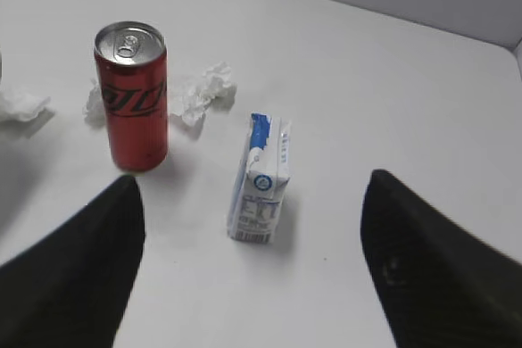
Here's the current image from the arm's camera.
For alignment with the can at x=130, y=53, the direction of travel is left.
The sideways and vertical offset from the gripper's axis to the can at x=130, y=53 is 9 centimetres left and 2 centimetres down.
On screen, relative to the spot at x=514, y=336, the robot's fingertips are higher.
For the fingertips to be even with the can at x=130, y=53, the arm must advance 23 centimetres.
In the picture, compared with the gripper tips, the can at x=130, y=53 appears higher.
